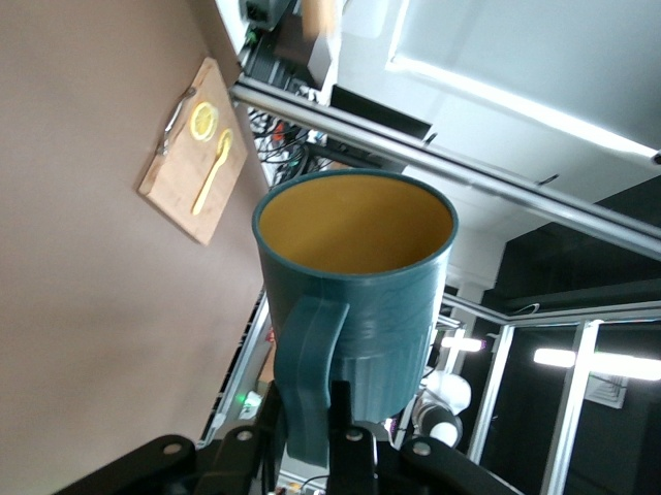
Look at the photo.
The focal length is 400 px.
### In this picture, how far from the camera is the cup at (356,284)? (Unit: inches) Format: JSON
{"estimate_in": 5.0}

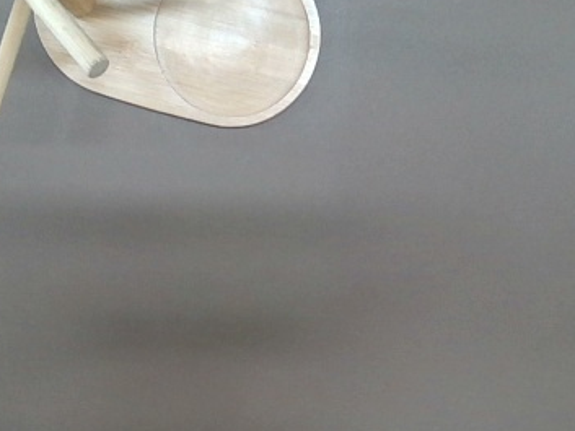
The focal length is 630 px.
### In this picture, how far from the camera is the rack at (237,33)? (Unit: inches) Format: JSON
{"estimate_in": 19.3}

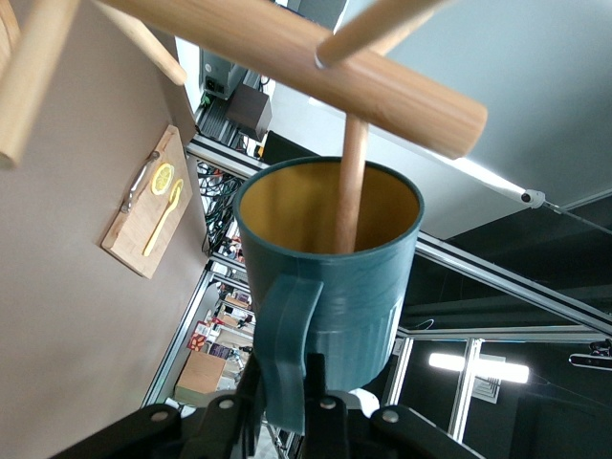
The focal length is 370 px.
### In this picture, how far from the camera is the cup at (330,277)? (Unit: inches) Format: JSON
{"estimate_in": 5.1}

